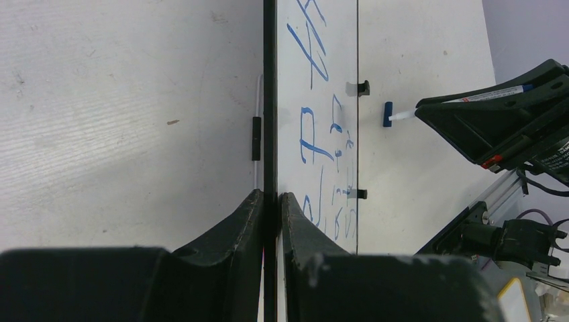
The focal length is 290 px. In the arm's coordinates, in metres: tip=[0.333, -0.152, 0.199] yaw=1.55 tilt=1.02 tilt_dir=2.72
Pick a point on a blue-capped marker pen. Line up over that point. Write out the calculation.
Blue-capped marker pen: at (522, 88)
Going straight down, the gripper lands at: (186, 181)
Error right in the image ≈ 0.257 m
Error up in the image ≈ 0.090 m
Image right, in the arm's axes = (cos(yaw), sin(yaw)) = (cos(1.55), sin(1.55)) = (0.021, 1.000)
Image up, in the arm's axes = (-sin(yaw), cos(yaw)) = (-1.000, 0.021)
Move = error right · image right + error up · image up = 0.257 · (0.021, 1.000) + 0.090 · (-1.000, 0.021) = (-0.085, 0.259) m
Target = tip + move = (0.333, -0.152) + (-0.085, 0.259) = (0.248, 0.107) m
Distance to move = √((-0.085)² + 0.259²) = 0.273 m
Lined up before moving (within 0.02 m)? 0.273 ≥ 0.02, so no
